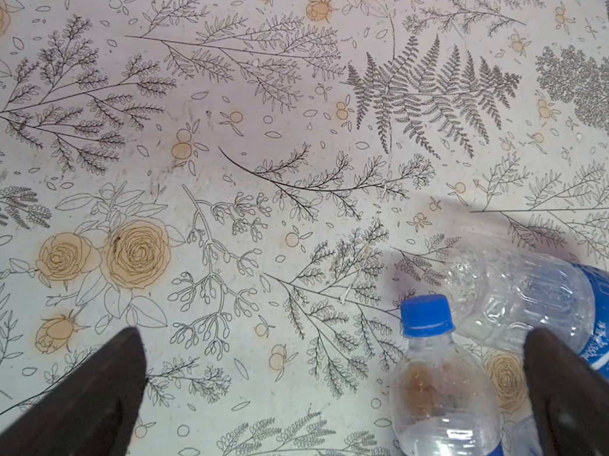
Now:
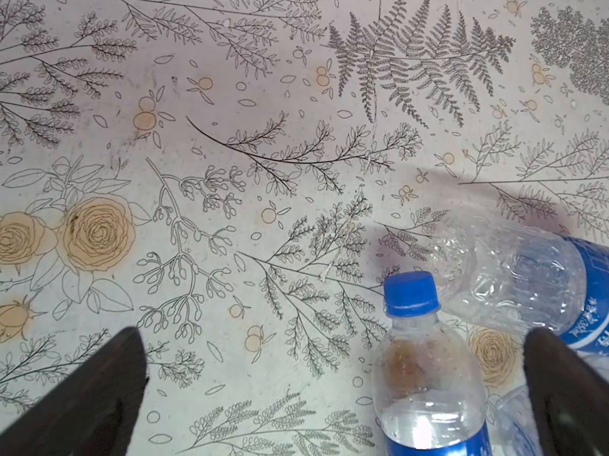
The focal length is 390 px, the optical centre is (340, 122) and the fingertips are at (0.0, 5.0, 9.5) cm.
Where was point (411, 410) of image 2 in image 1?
[428, 430]
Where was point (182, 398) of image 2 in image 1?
[210, 413]
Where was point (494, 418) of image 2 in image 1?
[510, 445]
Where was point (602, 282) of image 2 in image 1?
out of view
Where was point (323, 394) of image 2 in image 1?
[343, 414]
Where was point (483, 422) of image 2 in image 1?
[498, 443]
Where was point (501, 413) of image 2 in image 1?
[517, 440]
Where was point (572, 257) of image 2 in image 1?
[581, 282]
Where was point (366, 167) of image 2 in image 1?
[382, 195]
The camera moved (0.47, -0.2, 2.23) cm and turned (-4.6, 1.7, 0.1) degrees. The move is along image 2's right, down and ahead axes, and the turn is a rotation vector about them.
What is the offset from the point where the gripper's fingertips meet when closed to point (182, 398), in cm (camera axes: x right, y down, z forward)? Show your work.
Same point in image 1: (210, 413)
Lens distortion: small
Without the rotation = (210, 413) rotated by (4.6, -1.7, -0.1) degrees = (205, 370)
Disparity in y = 370 - 398 = -28 px
Pixels from centre = 370 - 122 = 248 px
Depth = (focal length * move down - pixels from centre * move ahead) / disparity = (390 * (-0.2) - 248 * 2.23) / (-28) = (-78 - 553.04) / (-28) = -631.04 / (-28) = 22.5 cm
Right of the camera: about -9.1 cm
Down from the camera: about 14.9 cm
Offset = (right, down, depth) - fingertips = (-9.1, 14.9, 22.5) - (0.0, 5.0, 9.5) = (-9.1, 9.9, 13.0) cm
Between the fingers? no
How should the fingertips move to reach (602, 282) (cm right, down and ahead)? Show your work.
Same point in image 1: out of view, so can't triangulate
Depth by eye: about 22.3 cm
Right of the camera: about 15.0 cm
Down from the camera: about 8.6 cm
Offset = (right, down, depth) - fingertips = (15.0, 8.6, 22.3) - (0.0, 5.0, 9.5) = (15.0, 3.6, 12.8) cm
Between the fingers? no
